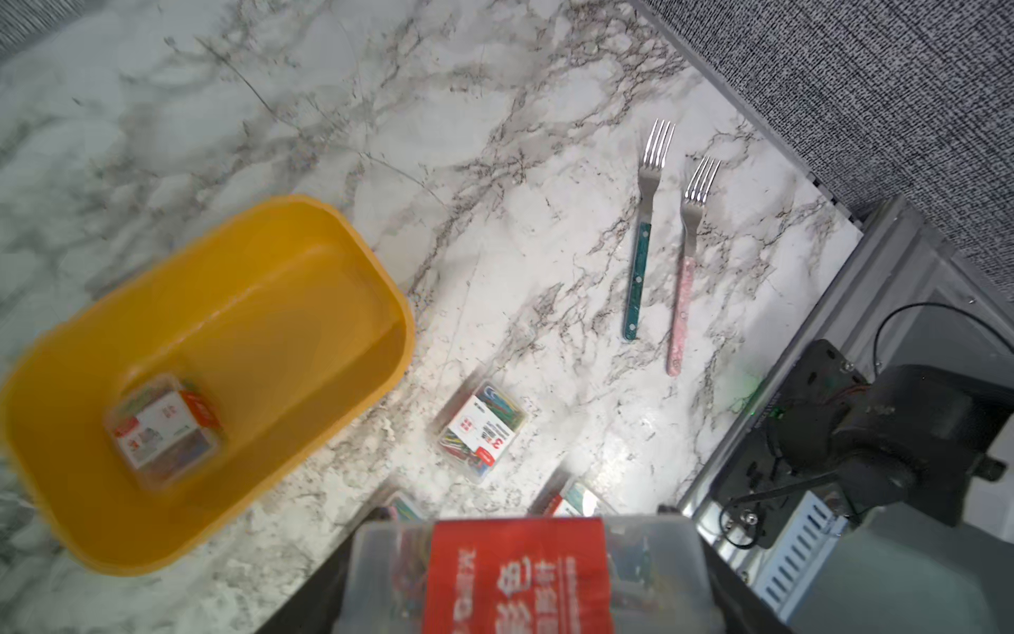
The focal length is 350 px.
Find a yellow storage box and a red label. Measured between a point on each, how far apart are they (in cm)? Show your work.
Yellow storage box: pixel (307, 307), depth: about 30.3 cm
Red label: pixel (516, 571), depth: about 5.7 cm
Difference across the image: about 18.7 cm
Depth difference = 30.3 - 5.7 = 24.6 cm
Distance = sqrt(difference across the image^2 + depth difference^2) = sqrt(18.7^2 + 24.6^2) = 30.9 cm
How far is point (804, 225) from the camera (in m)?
0.398
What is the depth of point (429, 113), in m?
0.348
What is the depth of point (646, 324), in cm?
35.2
